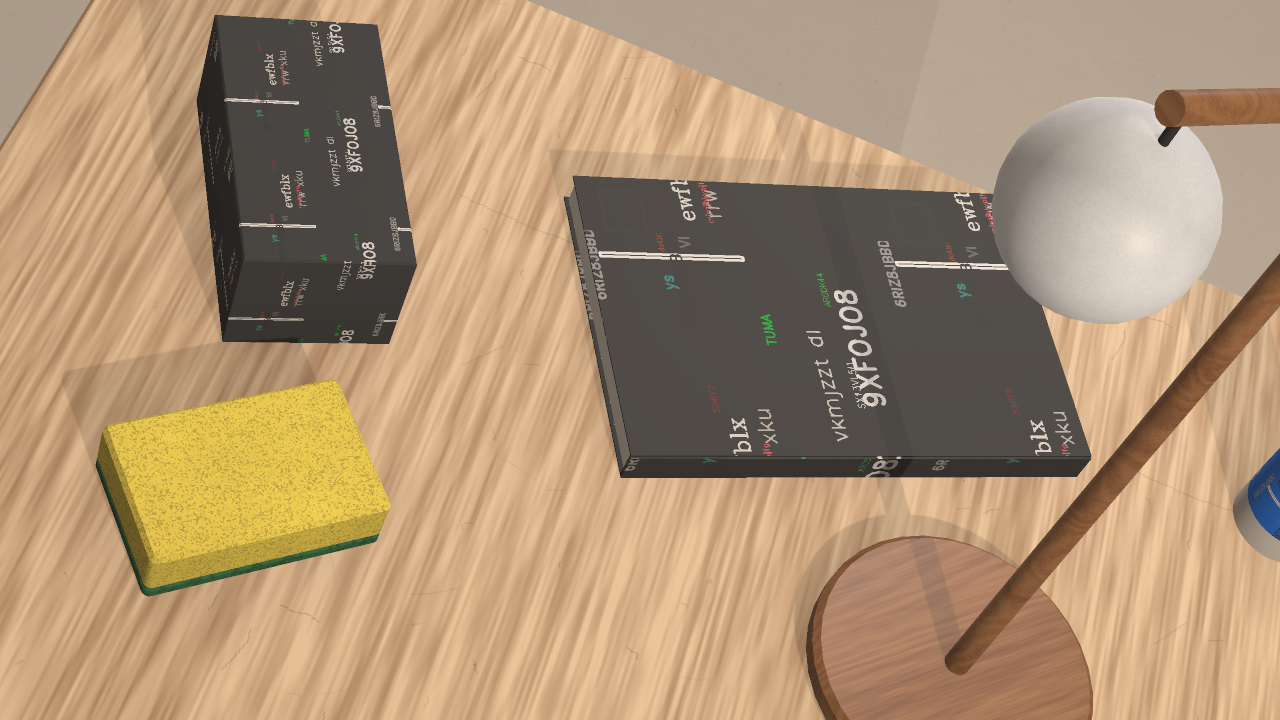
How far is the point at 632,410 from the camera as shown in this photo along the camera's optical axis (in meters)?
1.054

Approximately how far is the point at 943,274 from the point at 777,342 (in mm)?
108

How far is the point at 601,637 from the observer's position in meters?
1.001

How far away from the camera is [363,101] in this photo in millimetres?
1054

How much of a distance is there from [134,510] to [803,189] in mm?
389

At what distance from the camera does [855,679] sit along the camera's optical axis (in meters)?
1.010

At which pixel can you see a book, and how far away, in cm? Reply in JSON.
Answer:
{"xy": [815, 334], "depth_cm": 111.1}

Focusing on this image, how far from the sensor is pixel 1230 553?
3.710ft

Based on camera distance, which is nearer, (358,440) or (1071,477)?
(358,440)

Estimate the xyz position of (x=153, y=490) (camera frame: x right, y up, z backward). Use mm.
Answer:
(-196, -53, -945)

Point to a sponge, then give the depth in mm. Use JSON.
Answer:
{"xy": [240, 486], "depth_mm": 958}

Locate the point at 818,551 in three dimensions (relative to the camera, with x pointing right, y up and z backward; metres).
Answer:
(0.081, -0.087, -1.061)

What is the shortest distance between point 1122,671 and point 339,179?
1.373ft

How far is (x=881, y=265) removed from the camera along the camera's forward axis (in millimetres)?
1149

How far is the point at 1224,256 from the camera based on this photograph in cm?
259.4

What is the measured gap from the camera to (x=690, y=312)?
109.6 centimetres

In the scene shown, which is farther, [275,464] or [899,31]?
[899,31]

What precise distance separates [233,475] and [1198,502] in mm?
477

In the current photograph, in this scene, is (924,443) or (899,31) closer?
(924,443)
